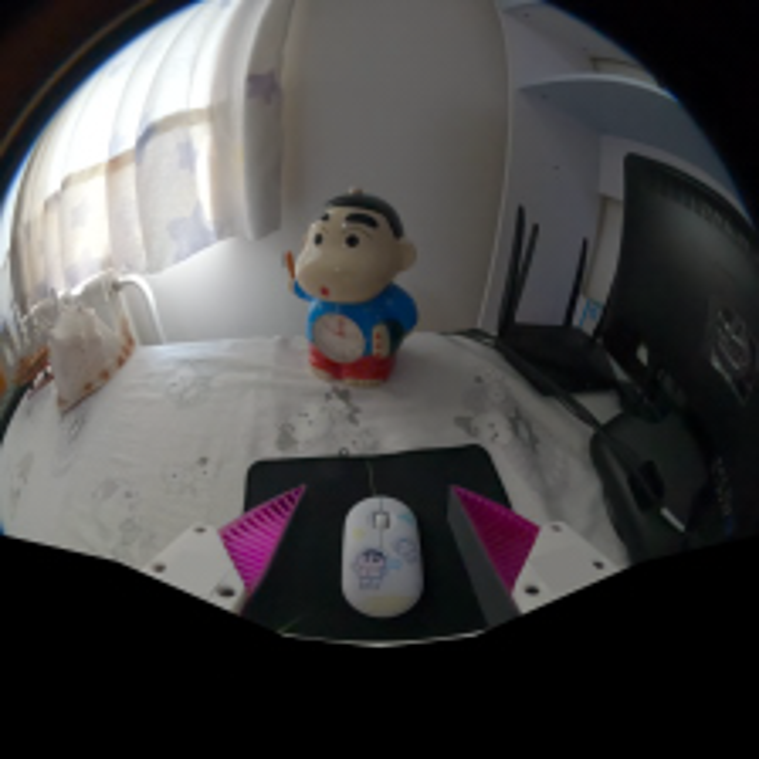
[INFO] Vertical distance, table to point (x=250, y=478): 0 centimetres
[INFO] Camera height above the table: 25 centimetres
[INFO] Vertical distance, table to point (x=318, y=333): 6 centimetres
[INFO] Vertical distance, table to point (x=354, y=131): 34 centimetres
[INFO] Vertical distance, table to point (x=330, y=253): 17 centimetres
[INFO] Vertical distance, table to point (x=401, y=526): 2 centimetres
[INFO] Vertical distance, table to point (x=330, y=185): 22 centimetres
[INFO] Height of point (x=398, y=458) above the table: 0 centimetres
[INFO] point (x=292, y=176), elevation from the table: 24 centimetres
